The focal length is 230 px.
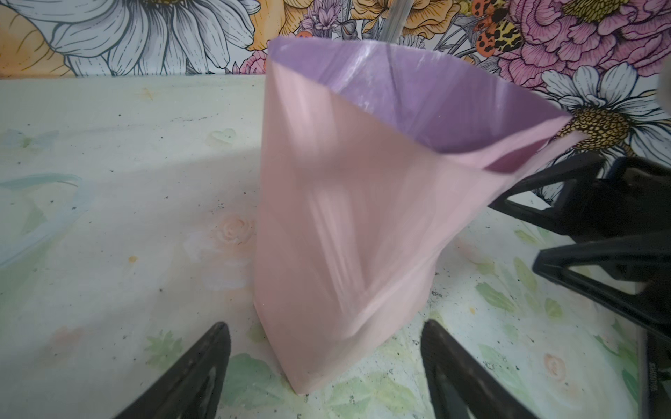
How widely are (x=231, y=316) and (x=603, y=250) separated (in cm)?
25.0

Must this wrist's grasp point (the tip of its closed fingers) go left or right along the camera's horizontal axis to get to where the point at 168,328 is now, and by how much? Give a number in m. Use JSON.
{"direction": "left", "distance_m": 0.121}

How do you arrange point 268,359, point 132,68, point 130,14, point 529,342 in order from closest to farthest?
point 268,359 < point 529,342 < point 130,14 < point 132,68

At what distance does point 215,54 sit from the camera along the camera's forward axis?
46.4cm

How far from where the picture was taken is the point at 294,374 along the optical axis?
16.2 centimetres

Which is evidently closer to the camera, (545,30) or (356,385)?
(356,385)

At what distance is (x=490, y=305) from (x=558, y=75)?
0.496 m

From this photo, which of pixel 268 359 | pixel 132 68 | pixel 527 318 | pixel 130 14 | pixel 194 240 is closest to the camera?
pixel 268 359

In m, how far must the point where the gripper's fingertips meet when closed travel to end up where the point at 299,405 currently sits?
0.121

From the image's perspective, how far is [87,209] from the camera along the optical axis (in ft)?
0.730

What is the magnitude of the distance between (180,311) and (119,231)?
0.317 feet

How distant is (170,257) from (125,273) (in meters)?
0.032

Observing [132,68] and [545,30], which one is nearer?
[132,68]

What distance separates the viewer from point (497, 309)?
0.282 m

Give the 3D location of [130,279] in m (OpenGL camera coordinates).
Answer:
(-0.163, -0.061, -0.195)

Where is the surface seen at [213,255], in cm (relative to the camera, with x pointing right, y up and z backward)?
(-11.0, -4.8, -22.8)

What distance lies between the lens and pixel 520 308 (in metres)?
0.293

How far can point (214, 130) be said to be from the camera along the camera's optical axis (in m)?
0.347

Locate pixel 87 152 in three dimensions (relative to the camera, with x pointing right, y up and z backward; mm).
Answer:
(-268, 52, -264)

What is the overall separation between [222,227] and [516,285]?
37.8 centimetres

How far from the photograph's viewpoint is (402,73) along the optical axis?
16.3cm

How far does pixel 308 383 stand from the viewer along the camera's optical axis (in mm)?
155

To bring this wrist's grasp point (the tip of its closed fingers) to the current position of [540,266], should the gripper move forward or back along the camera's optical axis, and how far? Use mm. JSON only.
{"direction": "forward", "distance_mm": 50}

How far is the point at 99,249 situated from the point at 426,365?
261 mm

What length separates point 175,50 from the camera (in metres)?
0.421

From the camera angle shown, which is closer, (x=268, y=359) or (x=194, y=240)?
(x=268, y=359)

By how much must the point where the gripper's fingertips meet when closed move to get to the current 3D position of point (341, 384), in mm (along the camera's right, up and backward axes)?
(13, -86, -95)
